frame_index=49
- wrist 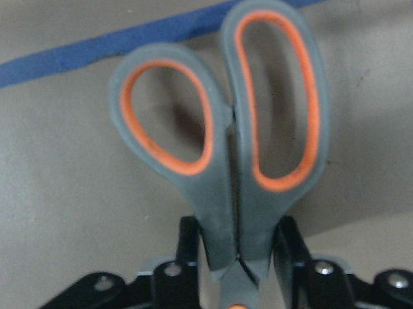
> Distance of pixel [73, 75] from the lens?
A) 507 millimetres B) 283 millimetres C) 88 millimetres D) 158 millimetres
D) 158 millimetres
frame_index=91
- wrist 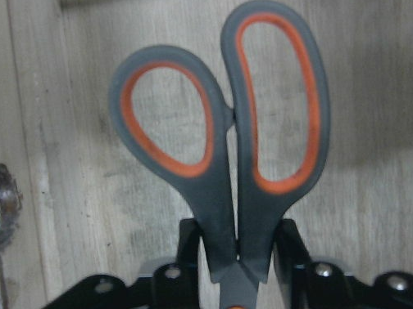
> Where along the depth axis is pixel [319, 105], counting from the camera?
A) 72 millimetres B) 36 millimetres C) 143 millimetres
C) 143 millimetres
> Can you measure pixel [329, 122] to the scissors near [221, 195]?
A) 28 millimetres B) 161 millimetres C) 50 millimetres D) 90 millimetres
C) 50 millimetres
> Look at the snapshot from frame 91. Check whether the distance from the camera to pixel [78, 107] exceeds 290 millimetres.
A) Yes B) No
B) No
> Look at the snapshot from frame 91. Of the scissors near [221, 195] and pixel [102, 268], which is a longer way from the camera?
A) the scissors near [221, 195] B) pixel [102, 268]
B) pixel [102, 268]
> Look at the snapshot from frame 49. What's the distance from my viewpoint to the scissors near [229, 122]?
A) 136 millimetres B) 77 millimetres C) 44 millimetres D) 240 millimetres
A) 136 millimetres
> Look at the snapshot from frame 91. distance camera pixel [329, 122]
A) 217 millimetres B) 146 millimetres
B) 146 millimetres
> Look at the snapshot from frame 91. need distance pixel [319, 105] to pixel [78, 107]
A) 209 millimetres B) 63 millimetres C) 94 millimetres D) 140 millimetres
D) 140 millimetres
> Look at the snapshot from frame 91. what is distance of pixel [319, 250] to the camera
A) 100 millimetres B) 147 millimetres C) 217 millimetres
C) 217 millimetres
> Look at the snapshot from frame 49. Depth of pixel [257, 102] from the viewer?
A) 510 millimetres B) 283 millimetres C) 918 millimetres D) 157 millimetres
D) 157 millimetres
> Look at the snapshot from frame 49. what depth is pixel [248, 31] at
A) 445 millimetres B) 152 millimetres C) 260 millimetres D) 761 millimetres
B) 152 millimetres
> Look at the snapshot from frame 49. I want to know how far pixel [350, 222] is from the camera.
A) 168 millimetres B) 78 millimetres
A) 168 millimetres
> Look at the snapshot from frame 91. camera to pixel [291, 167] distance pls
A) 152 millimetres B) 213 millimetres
B) 213 millimetres
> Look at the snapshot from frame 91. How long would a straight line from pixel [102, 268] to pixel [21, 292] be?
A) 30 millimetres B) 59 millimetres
B) 59 millimetres
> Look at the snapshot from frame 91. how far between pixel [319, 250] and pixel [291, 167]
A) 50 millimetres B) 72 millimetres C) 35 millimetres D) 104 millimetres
A) 50 millimetres
